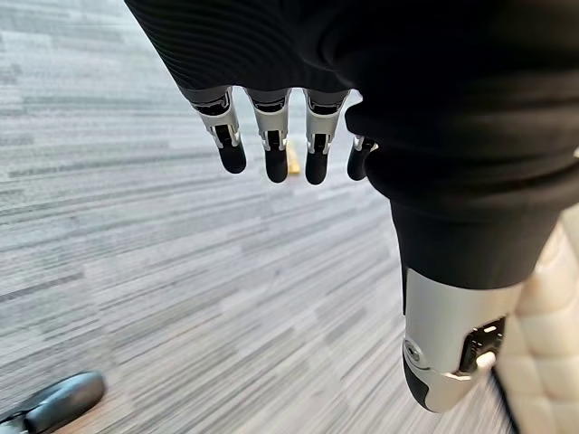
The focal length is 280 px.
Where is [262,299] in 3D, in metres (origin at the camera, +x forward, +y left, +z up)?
(0.731, 0.083, -0.176)

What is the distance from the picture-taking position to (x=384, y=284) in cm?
104.1

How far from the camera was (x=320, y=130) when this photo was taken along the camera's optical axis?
0.147 m

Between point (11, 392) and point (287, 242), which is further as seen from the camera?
point (287, 242)

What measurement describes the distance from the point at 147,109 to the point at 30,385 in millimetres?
573

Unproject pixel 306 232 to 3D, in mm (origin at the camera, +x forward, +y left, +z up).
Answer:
(874, -35, -3)

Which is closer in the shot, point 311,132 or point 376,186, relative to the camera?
point 376,186

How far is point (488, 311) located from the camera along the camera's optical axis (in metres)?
0.065

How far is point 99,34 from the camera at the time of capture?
0.627m

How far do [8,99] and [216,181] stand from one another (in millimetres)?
402

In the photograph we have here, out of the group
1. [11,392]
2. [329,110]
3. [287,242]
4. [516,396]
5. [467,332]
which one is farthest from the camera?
[516,396]

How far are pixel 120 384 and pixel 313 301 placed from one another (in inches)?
19.40

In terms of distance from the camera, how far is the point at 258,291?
0.728 metres

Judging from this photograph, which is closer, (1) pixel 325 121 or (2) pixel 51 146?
(1) pixel 325 121

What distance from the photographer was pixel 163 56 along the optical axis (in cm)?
8.2

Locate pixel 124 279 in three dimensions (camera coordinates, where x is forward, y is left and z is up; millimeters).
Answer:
(550, 331, -94)

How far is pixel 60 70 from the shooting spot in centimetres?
56.9

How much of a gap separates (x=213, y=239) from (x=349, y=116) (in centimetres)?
64.6

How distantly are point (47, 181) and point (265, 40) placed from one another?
635 millimetres

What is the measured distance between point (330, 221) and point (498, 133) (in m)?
0.907

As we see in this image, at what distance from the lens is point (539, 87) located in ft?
0.146

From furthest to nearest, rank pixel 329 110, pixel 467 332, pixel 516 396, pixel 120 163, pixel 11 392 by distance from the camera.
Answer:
pixel 516 396 → pixel 120 163 → pixel 11 392 → pixel 329 110 → pixel 467 332

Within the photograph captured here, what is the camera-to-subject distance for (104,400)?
0.493m
